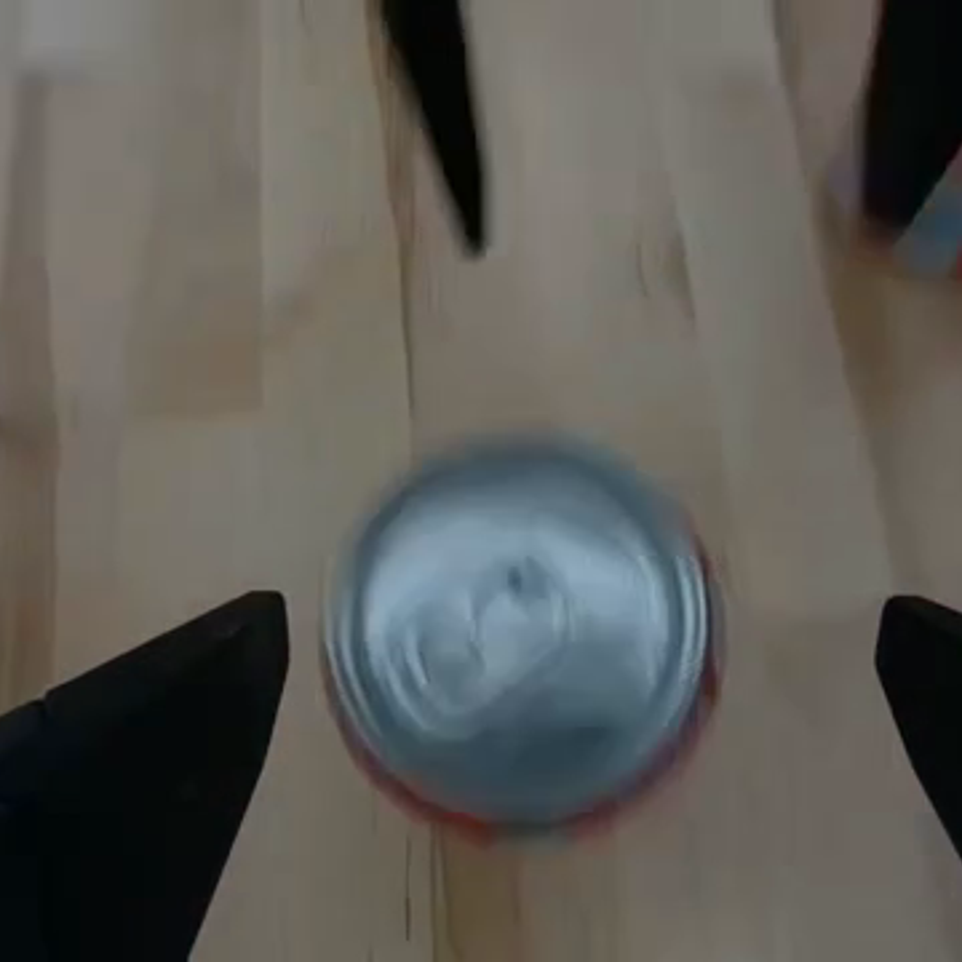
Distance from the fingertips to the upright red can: 1.4 cm.
